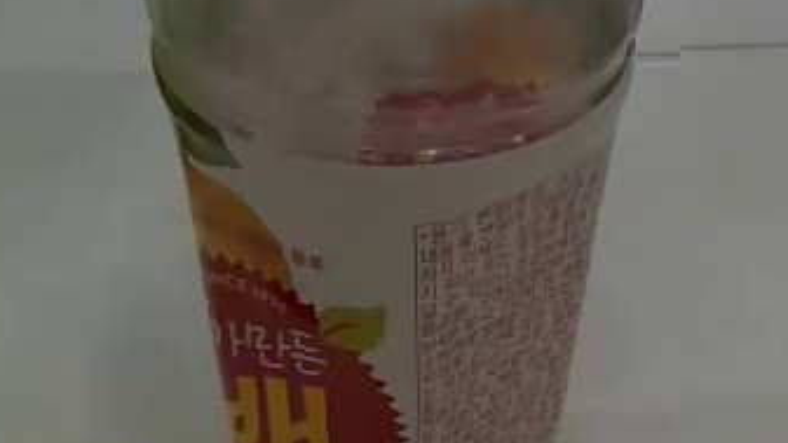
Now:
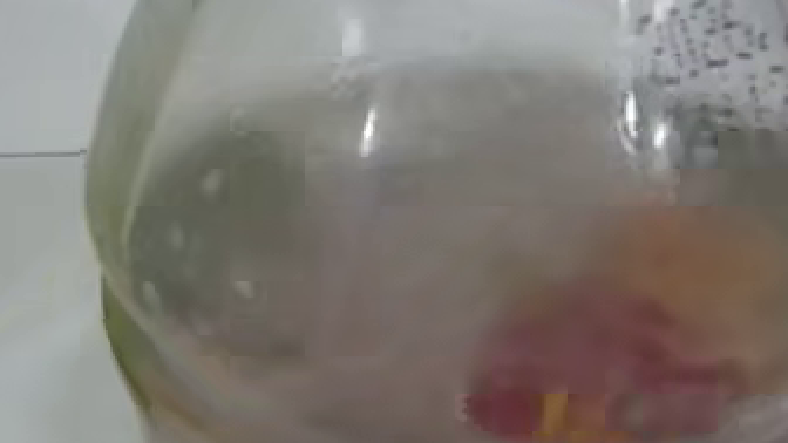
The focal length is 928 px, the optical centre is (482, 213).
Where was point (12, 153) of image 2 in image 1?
[58, 74]
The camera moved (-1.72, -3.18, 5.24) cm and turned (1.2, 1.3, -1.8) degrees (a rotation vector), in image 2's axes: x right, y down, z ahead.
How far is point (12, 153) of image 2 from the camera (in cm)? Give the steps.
Same point in image 1: (58, 74)
Lens distortion: small
Corrected for the turn = (58, 74) rotated by (-1.2, -1.3, 1.8) degrees = (38, 79)
Shift in y = 79 - 153 = -74 px
Pixels from centre = 79 - 213 = -134 px
Depth = (focal length × move down - pixels from centre × move ahead) / shift = (928 × (-3.18) - (-134) × 5.24) / (-74) = (-2951.04 - (-702.16)) / (-74) = -2248.88 / (-74) = 30.4 cm
